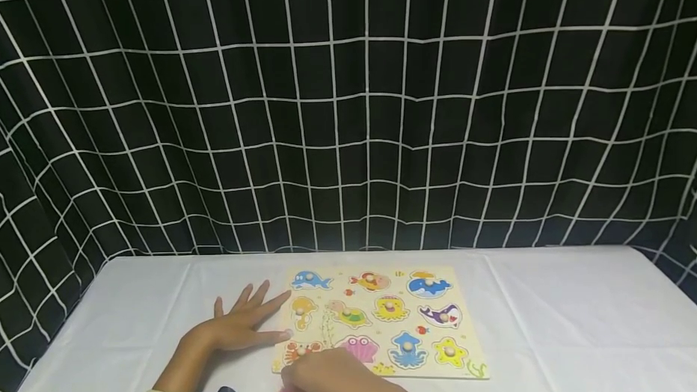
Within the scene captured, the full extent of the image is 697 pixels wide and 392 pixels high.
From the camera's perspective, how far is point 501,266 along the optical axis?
719 mm

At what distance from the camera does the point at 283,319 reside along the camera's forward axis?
611mm

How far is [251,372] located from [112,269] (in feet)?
1.272

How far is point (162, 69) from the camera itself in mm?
533

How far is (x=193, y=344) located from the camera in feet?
1.620

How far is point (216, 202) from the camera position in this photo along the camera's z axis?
69.2cm

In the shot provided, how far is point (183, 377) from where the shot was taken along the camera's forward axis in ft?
1.492

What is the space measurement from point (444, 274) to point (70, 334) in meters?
0.630

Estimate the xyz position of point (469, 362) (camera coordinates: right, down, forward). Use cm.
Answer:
(16.4, 25.4, 55.7)

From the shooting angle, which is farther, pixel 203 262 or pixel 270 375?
pixel 203 262

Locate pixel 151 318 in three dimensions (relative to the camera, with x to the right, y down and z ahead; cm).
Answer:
(-32.7, 22.6, 61.1)

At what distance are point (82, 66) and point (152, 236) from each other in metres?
0.353

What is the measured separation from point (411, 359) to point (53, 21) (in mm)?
712

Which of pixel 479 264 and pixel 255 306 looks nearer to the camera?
pixel 255 306

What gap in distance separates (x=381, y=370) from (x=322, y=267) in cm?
22.8

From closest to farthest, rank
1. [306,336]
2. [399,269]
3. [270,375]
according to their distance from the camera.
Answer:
[270,375]
[306,336]
[399,269]

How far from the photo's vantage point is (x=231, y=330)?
539mm

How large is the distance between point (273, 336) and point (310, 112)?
37.7cm

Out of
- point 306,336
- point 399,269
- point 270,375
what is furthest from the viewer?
point 399,269

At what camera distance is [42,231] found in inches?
20.79

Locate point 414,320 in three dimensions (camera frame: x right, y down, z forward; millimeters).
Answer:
(99, 212, 614)

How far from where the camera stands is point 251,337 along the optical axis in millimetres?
557

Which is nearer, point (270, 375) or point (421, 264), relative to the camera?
point (270, 375)
